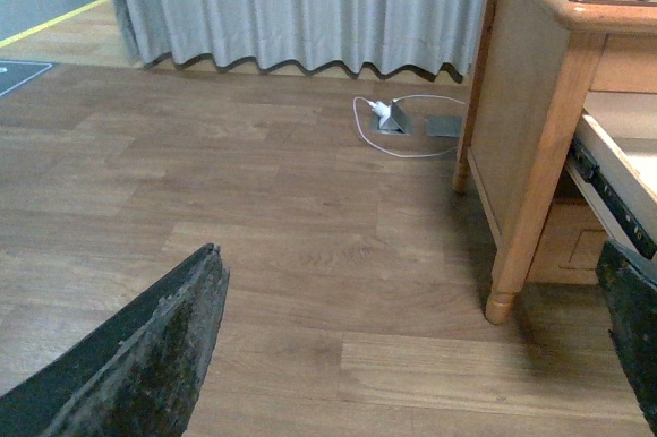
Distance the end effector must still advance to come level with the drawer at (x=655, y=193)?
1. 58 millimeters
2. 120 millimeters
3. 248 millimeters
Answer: 3
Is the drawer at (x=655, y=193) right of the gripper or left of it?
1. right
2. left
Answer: 1
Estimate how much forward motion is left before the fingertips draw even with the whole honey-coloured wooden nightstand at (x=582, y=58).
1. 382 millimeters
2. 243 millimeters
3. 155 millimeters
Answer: 1
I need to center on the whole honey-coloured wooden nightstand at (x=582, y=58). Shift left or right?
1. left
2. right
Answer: 2
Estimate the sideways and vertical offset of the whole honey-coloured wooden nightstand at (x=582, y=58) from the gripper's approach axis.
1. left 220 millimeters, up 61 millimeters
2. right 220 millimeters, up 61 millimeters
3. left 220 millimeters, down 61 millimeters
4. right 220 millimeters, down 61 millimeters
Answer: 4
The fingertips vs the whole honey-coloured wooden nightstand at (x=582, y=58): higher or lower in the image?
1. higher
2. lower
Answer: 2
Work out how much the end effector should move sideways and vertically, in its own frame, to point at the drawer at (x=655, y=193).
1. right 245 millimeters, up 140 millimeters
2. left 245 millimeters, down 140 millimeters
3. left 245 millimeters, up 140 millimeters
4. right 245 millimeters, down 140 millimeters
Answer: 4
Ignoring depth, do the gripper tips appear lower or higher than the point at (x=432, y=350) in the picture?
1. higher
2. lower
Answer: 1
